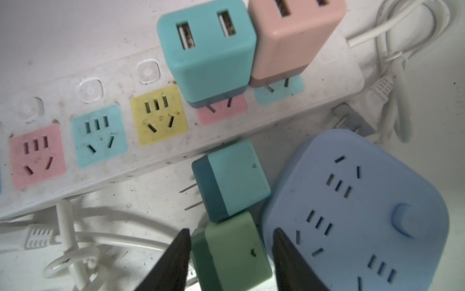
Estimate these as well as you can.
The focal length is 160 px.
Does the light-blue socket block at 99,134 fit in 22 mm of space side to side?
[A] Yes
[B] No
B
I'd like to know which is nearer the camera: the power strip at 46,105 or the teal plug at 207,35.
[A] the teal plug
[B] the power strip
A
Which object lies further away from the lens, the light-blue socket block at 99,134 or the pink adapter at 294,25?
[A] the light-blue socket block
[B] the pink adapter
A
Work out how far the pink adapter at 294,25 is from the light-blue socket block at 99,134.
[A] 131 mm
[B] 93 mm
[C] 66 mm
A
